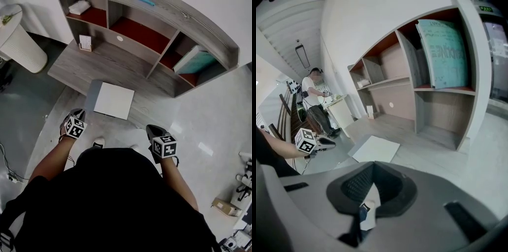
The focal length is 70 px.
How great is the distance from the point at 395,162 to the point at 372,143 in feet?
0.69

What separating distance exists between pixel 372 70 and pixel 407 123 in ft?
1.59

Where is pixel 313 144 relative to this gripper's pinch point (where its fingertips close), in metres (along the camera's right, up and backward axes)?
(-0.263, -0.028, -0.123)

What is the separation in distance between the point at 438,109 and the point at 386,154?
15.79 inches

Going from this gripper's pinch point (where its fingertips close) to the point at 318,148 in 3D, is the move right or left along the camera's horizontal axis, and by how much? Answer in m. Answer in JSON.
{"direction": "left", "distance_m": 0.271}

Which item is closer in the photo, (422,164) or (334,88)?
(422,164)

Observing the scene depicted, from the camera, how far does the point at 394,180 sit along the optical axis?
0.228 feet

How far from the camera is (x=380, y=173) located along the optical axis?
0.09 m

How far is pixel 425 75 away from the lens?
0.33 m

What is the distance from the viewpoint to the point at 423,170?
0.28m

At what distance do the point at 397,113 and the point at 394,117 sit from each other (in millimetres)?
47

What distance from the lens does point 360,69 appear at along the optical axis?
0.66 meters

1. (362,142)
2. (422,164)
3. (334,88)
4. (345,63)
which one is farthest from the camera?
(334,88)

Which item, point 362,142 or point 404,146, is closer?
point 404,146

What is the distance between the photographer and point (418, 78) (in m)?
0.32

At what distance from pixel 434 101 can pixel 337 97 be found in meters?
1.42

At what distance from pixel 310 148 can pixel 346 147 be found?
118.2 centimetres

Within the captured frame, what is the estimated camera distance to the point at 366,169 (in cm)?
8.6

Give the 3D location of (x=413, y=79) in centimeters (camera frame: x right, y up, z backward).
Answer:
(14.8, 20.9, -29.5)

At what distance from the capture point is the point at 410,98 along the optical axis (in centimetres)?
49.0

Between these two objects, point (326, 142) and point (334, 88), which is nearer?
point (326, 142)

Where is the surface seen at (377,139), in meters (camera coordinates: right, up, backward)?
(-0.029, -0.096, -0.518)

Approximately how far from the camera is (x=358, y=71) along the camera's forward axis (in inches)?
25.73

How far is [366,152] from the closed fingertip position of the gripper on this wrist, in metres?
0.37

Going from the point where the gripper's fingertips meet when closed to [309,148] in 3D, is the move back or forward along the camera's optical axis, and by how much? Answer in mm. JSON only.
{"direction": "forward", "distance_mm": 116}

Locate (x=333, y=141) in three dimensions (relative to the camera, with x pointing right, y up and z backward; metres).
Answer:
(-0.275, -0.091, -0.368)

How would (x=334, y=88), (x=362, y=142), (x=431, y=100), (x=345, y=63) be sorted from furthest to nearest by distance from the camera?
1. (x=334, y=88)
2. (x=345, y=63)
3. (x=362, y=142)
4. (x=431, y=100)
